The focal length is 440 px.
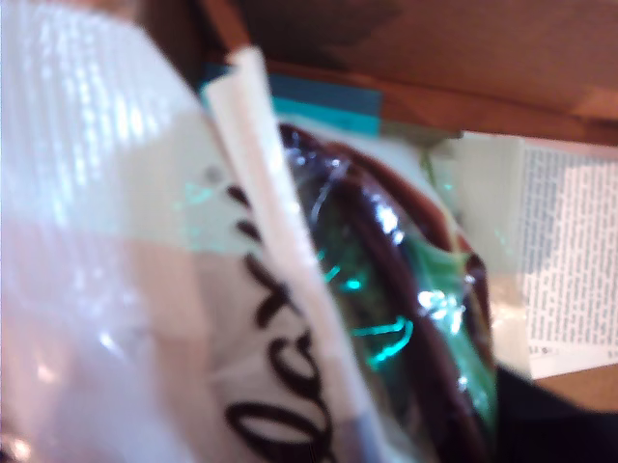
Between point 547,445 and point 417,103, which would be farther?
point 417,103

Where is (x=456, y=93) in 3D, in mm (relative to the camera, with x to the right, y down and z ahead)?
(51, -53, 160)

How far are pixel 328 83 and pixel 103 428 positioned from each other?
128 mm

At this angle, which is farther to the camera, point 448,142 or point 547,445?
point 448,142

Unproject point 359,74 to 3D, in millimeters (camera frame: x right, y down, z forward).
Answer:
(15, -57, 154)

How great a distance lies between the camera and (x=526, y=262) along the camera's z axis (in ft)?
0.540

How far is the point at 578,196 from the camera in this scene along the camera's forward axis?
16.8cm

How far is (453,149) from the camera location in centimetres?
16.1

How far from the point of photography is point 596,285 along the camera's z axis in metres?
0.168

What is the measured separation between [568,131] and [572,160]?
1.1 centimetres

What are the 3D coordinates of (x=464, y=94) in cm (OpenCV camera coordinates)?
(5.5, -5.2, 16.1)

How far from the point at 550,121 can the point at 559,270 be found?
0.186 feet

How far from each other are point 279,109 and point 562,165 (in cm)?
10.9

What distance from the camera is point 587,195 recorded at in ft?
0.551

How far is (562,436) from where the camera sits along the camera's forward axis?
0.062m

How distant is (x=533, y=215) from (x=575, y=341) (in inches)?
2.01

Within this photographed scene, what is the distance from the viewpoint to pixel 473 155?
16.2 centimetres

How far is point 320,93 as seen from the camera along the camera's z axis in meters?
0.153

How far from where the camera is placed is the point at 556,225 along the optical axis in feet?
0.546

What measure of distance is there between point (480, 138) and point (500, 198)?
0.023 m
